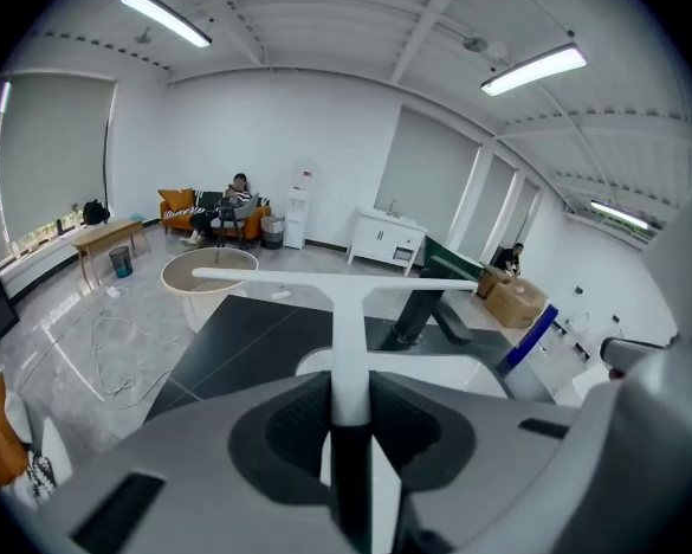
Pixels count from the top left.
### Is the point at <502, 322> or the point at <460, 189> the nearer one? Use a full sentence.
Depth-wise, of the point at <502, 322> and the point at <460, 189>, the nearer is the point at <502, 322>.

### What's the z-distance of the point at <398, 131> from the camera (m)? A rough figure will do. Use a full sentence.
Measured from the camera, the point at <398, 131> is 2.2 m away.

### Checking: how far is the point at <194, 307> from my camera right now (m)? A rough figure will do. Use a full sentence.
Relative to the camera, the point at <194, 307> sits at a depth of 0.8 m.

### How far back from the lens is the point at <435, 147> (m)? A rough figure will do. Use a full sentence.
From the look of it, the point at <435, 147> is 2.3 m from the camera.

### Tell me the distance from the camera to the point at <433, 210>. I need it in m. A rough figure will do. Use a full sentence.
The point at <433, 210> is at a depth of 2.8 m.

